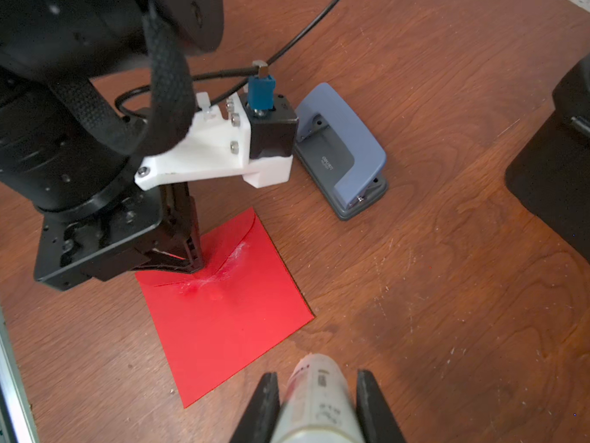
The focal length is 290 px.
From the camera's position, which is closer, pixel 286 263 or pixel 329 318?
pixel 329 318

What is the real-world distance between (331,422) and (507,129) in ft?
1.119

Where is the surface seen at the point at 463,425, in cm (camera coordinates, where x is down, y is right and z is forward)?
(13.3, 11.9, 19.2)

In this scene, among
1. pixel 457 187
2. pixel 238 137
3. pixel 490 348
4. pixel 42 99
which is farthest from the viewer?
pixel 457 187

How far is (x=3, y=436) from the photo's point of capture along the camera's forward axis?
221 millimetres

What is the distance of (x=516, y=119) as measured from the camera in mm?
292

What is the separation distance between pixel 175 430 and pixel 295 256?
0.470ft

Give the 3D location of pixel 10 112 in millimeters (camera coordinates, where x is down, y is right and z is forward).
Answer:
(-37, -103, 116)

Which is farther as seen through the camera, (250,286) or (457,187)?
(457,187)

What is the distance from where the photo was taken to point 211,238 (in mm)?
263

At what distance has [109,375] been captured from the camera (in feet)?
0.749

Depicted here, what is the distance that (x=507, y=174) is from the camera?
0.838 ft

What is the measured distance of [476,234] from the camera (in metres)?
0.246

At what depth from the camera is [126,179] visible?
0.161 meters

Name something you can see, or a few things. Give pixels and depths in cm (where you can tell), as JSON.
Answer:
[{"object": "envelope", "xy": [226, 325], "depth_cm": 23.1}, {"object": "grey-blue hole punch", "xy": [339, 150]}, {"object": "glue stick", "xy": [314, 410], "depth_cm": 6.4}]

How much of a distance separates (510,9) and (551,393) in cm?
42.8

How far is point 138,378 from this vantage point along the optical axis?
0.225 m

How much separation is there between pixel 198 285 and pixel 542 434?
27.3cm
